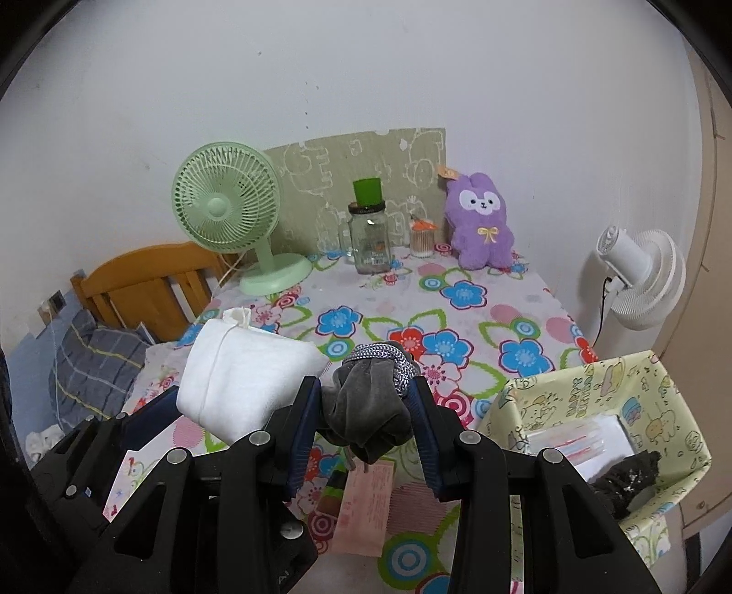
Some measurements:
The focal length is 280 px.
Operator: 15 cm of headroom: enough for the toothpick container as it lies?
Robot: yes
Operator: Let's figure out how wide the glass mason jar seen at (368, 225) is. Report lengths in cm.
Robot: 7.2
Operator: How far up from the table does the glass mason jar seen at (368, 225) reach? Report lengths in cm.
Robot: 13.1
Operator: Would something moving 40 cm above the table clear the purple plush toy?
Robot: yes
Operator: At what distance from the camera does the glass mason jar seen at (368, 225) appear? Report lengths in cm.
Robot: 51.7
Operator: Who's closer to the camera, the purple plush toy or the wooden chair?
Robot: purple plush toy
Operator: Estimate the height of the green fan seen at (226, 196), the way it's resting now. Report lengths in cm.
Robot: 30.4
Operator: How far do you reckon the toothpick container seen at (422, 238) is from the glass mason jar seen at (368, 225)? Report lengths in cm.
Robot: 13.7
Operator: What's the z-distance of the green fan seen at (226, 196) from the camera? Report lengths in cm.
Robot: 40.2
